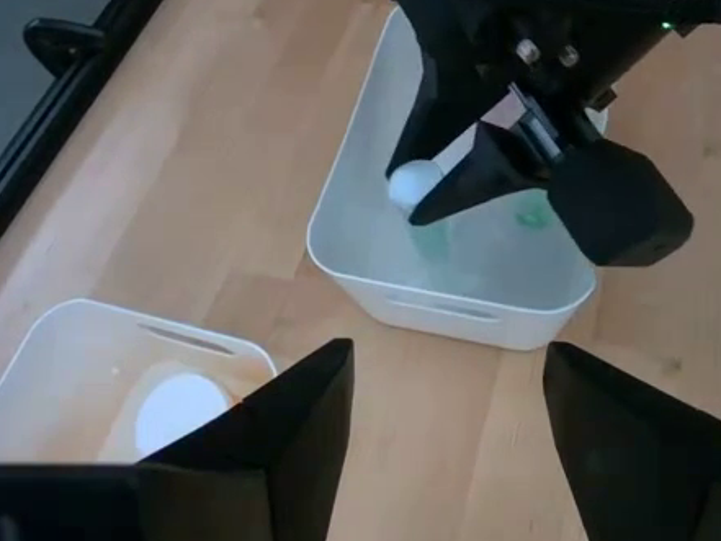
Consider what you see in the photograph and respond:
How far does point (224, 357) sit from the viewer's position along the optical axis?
10.72 inches

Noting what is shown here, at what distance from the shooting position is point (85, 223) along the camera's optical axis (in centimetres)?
41.9

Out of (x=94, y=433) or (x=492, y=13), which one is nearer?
(x=492, y=13)

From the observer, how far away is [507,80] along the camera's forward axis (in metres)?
0.215

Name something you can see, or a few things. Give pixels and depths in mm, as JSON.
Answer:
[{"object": "white round cap", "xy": [182, 411], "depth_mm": 250}]

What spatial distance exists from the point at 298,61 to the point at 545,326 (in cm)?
32.1

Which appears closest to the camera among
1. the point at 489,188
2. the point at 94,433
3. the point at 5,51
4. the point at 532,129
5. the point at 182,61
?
the point at 532,129

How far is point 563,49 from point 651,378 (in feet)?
0.629

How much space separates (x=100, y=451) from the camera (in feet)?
1.059

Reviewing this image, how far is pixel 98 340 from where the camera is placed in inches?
11.87

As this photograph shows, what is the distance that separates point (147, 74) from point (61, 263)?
18.8 cm

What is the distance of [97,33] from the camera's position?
477 millimetres

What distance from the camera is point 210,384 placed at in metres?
0.251

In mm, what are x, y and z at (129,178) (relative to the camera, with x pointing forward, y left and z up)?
(431, 180, 72)

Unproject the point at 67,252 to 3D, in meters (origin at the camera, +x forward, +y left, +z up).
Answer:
(0.410, 0.217, 0.013)

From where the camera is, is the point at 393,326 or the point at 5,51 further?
the point at 5,51

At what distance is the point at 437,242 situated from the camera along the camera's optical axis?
34.0 centimetres

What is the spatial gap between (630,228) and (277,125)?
311 mm
